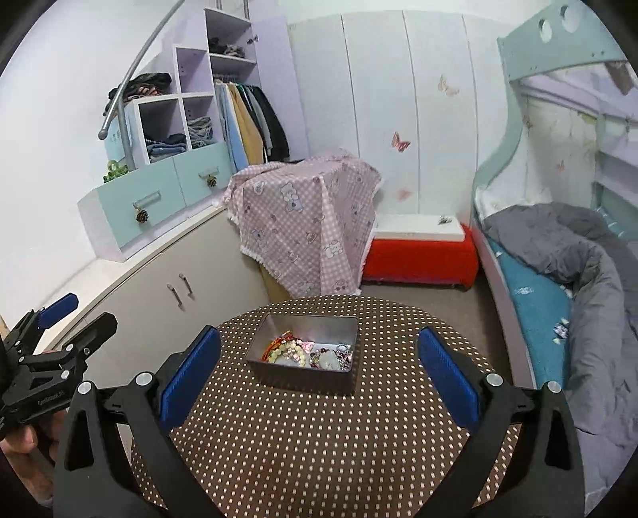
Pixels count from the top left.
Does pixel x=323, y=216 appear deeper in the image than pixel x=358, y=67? no
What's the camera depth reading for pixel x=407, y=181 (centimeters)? The camera is 149.0 centimetres from pixel x=407, y=181.
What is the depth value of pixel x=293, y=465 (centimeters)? Pixel x=293, y=465 sits about 21.7 centimetres away.
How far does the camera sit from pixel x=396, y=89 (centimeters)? 118.8 centimetres from the camera.
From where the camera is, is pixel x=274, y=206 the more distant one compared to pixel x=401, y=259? no
